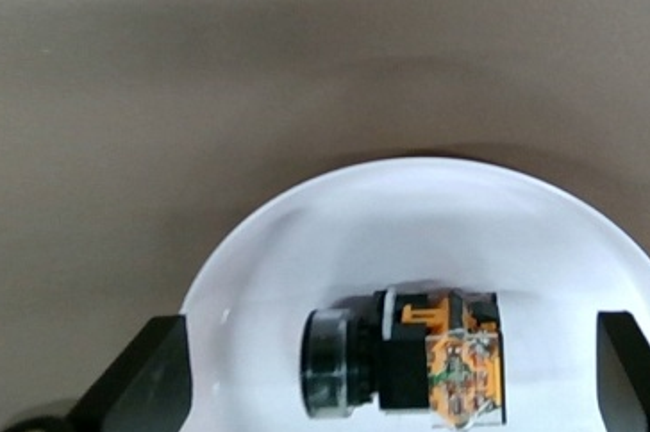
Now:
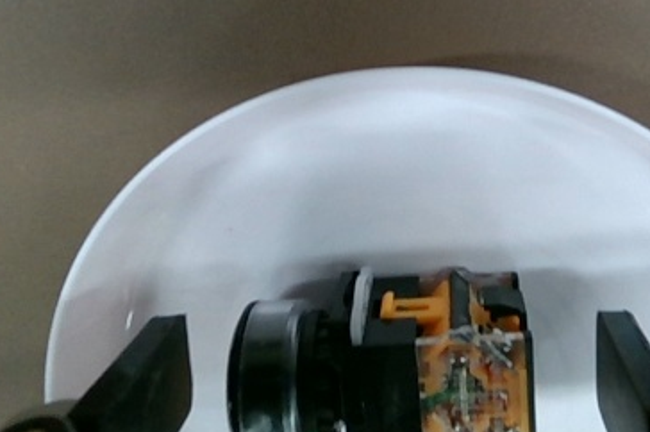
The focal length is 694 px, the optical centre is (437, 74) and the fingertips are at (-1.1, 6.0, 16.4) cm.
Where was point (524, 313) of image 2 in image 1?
[499, 320]
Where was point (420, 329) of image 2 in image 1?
[428, 330]
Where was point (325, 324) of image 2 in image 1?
[365, 326]
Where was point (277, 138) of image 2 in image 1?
[332, 199]
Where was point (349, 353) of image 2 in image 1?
[381, 345]
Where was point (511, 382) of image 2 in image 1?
[489, 367]
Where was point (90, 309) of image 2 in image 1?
[200, 309]
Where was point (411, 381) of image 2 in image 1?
[422, 364]
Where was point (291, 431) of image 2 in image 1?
[342, 397]
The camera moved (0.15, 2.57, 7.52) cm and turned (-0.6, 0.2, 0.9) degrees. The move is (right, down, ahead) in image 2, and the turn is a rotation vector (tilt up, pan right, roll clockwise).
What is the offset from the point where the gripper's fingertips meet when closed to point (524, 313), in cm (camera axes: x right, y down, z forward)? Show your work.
Match in image 1: (499, 320)
Lens distortion: small
Without the rotation = (499, 320) rotated by (0.6, -0.2, -0.9) degrees = (500, 311)
Shift in x = 500 - 524 = -24 px
Pixels from centre = 500 - 437 = 63 px
Depth = (focal length × move right - pixels from centre × move ahead) / shift = (694 × 0.15 - 63 × 7.52) / (-24) = (104.1 - 473.76) / (-24) = -369.66 / (-24) = 15.4 cm
Right of the camera = (x - centre x) × depth / focal length = (524 - 437) × 15.4 / 694 = 1.9 cm
Down from the camera = (y - centre y) × depth / focal length = (313 - 74) × 15.4 / 694 = 5.3 cm
Offset = (right, down, depth) - fingertips = (1.9, 5.3, 15.4) - (-1.1, 6.0, 16.4) = (3.0, -0.7, -1.0) cm
If I closed now, would that point be between the fingertips? maybe
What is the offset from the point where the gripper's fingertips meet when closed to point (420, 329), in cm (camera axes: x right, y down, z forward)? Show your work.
Match in image 1: (428, 330)
Lens distortion: small
Without the rotation = (428, 330) rotated by (0.6, -0.2, -0.9) degrees = (430, 322)
Shift in x = 430 - 420 = 10 px
Pixels from centre = 430 - 437 = -7 px
Depth = (focal length × move right - pixels from centre × move ahead) / shift = (694 × 0.15 - (-7) × 7.52) / 10 = (104.1 - (-52.64)) / 10 = 156.74 / 10 = 15.7 cm
Right of the camera = (x - centre x) × depth / focal length = (420 - 437) × 15.7 / 694 = -0.4 cm
Down from the camera = (y - centre y) × depth / focal length = (329 - 74) × 15.7 / 694 = 5.8 cm
Offset = (right, down, depth) - fingertips = (-0.4, 5.8, 15.7) - (-1.1, 6.0, 16.4) = (0.7, -0.2, -0.7) cm
If I closed now, would that point be between the fingertips? yes
